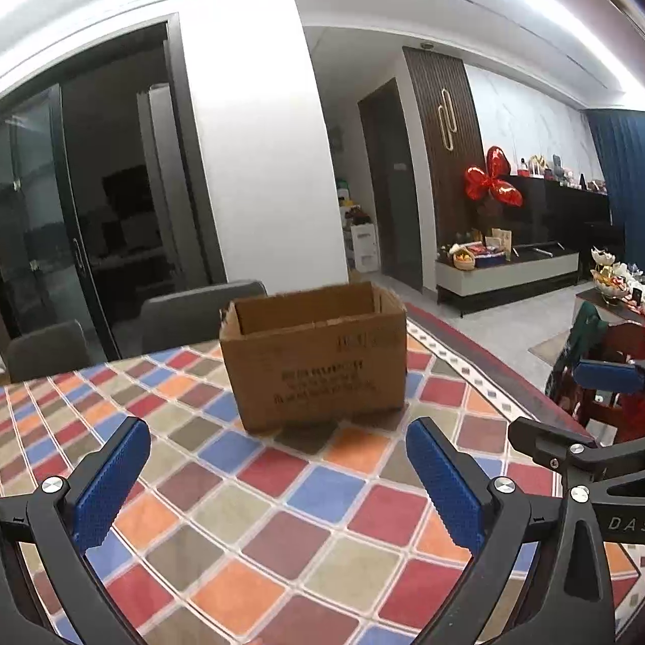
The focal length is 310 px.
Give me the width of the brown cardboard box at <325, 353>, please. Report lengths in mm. roughly 224 mm
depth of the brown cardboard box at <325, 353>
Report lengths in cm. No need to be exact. I'd say 37 cm.
